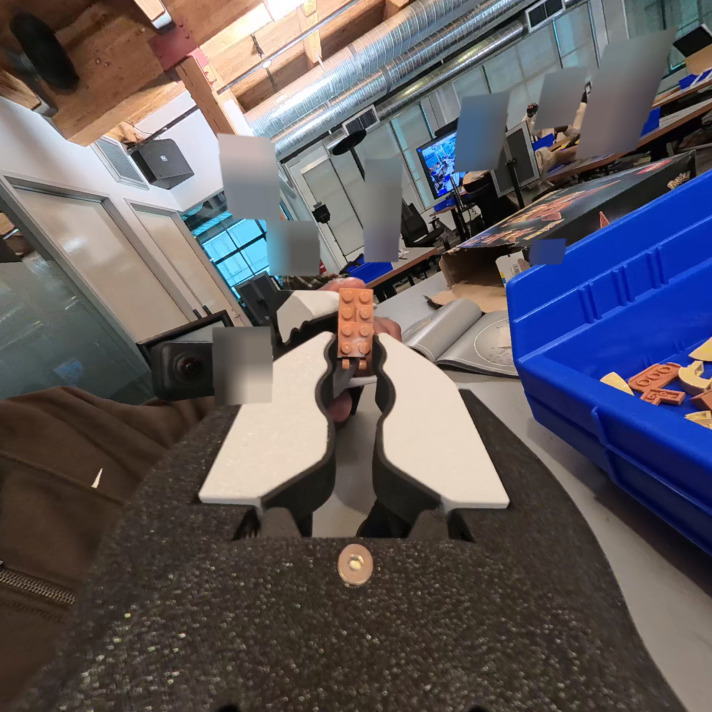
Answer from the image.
How far off is the torn cardboard box at (470, 269) from whoever took this picture? Answer in a sentence.
=> The camera is separated from the torn cardboard box at (470, 269) by 664 millimeters.
Compared with the orange-brown brick assembly at (355, 319), is the blue bin at (616, 308) closer to the camera? Yes or no?
=> no
Camera-to-open booklet at (454, 335) range? Answer in a sentence.
=> From where the picture was taken, the open booklet at (454, 335) is about 420 millimeters away.
Estimate the distance from the camera to point (53, 455). Answer in a sentence.
=> From where the picture was taken, point (53, 455) is about 297 millimeters away.
How far are the blue bin at (616, 308) and the torn cardboard box at (470, 269) from each other? Answer in a sentence.
=> The blue bin at (616, 308) and the torn cardboard box at (470, 269) sit about 504 millimeters from each other.
